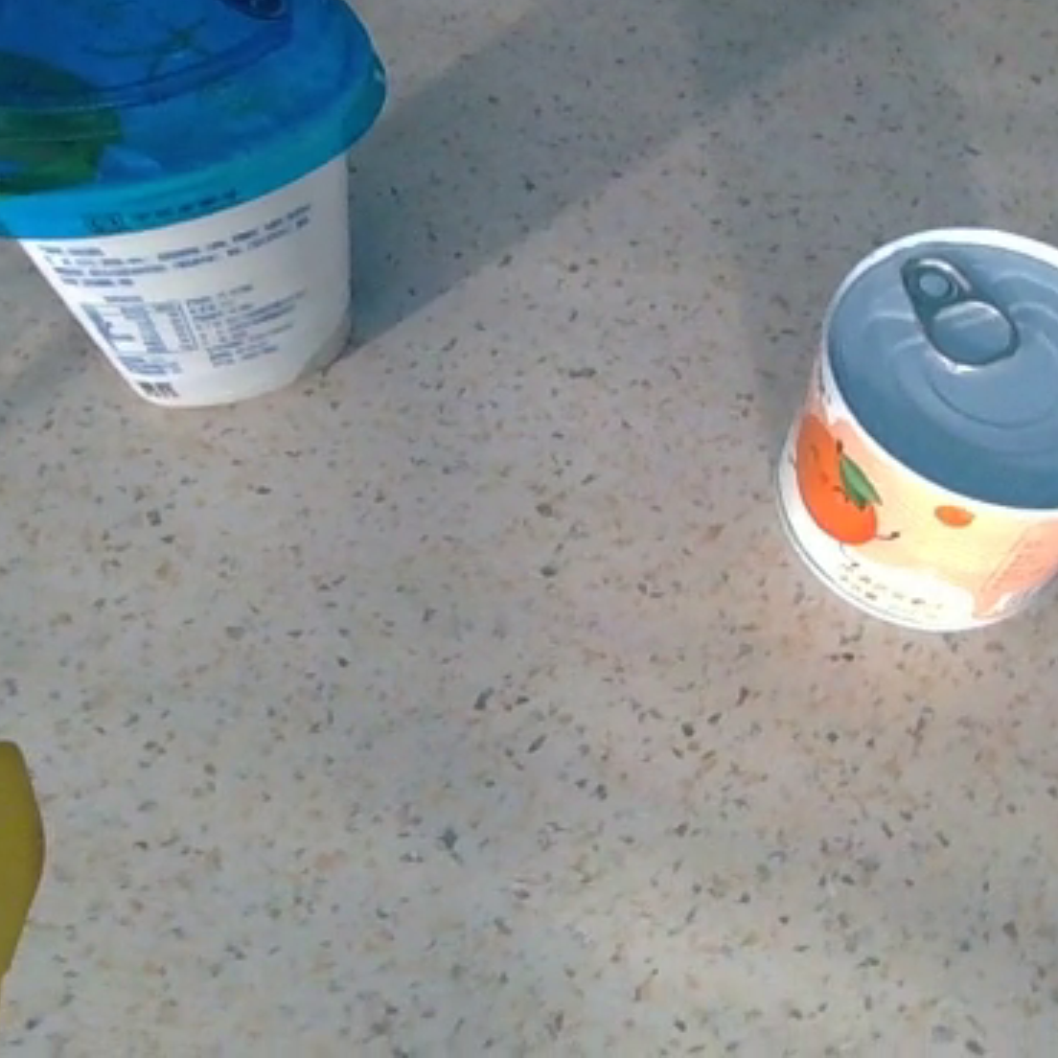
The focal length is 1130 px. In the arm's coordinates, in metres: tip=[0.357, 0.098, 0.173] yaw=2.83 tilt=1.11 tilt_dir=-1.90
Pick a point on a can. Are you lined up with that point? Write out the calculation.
Can: pixel (973, 432)
Where the gripper would land, going straight down: (537, 1044)
Error right in the picture ~ 0.090 m
Error up in the picture ~ 0.103 m
Picture right, in the arm's axes = (cos(yaw), sin(yaw)) = (cos(2.83), sin(2.83)) = (-0.952, 0.307)
Picture up, in the arm's axes = (-sin(yaw), cos(yaw)) = (-0.307, -0.952)
Move = error right * picture right + error up * picture up = 0.090 * (-0.952, 0.307) + 0.103 * (-0.307, -0.952) = (-0.117, -0.070) m
Goal = tip + move = (0.357, 0.098) + (-0.117, -0.070) = (0.240, 0.028) m
Distance to move = sqrt((-0.117)**2 + (-0.070)**2) = 0.136 m
Lined up (within 0.02 m)? 0.136 >= 0.02, so no
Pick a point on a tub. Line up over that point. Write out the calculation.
Tub: pixel (148, 139)
Where the gripper would land, going straight down: (537, 1044)
Error right in the picture ~ -0.078 m
Error up in the picture ~ 0.143 m
Picture right, in the arm's axes = (cos(yaw), sin(yaw)) = (cos(2.83), sin(2.83)) = (-0.952, 0.307)
Picture up, in the arm's axes = (-sin(yaw), cos(yaw)) = (-0.307, -0.952)
Move = error right * picture right + error up * picture up = -0.078 * (-0.952, 0.307) + 0.143 * (-0.307, -0.952) = (0.030, -0.160) m
Goal = tip + move = (0.357, 0.098) + (0.030, -0.160) = (0.387, -0.062) m
Distance to move = sqrt(0.030**2 + (-0.160)**2) = 0.163 m
Lined up before the move (within 0.02 m)? 0.163 >= 0.02, so no
